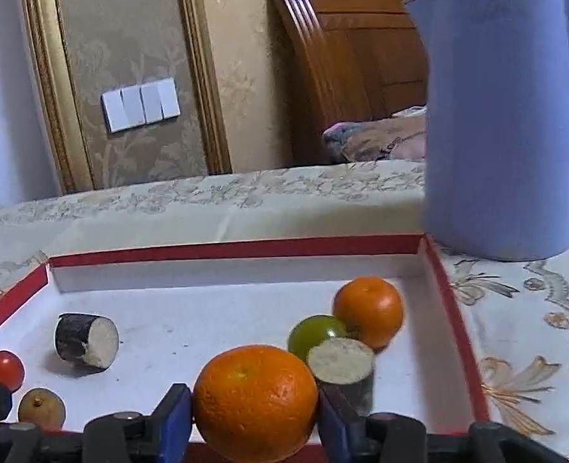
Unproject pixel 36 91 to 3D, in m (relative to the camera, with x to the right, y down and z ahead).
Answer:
(-0.528, -0.314, 0.901)

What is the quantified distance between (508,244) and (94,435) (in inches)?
14.17

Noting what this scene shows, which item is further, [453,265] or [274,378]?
[453,265]

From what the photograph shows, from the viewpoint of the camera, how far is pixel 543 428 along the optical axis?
7.86 inches

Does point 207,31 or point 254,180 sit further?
point 207,31

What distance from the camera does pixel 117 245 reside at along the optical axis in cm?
48.5

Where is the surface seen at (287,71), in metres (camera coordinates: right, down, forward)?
(0.011, -0.454, 1.299)

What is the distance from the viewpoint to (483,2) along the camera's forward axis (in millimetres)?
316

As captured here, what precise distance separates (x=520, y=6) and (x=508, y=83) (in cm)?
6.4

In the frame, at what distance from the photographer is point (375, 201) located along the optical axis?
0.518m

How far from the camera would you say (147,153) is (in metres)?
1.070

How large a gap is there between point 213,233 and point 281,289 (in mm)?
157

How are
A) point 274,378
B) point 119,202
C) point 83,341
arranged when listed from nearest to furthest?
point 274,378
point 83,341
point 119,202

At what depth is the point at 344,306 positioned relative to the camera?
27.0 cm

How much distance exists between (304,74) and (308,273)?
0.973 m

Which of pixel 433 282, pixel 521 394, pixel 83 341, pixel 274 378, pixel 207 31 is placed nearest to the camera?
pixel 274 378

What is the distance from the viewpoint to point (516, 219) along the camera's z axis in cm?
35.6

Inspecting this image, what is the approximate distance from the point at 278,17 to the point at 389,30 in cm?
37.7

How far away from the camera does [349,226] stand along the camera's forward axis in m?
0.464

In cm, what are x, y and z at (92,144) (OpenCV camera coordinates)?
(-41.9, -19.9, 98.2)

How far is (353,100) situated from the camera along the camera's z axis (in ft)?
4.249

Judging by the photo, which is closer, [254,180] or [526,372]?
[526,372]

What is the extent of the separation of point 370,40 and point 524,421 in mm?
1329
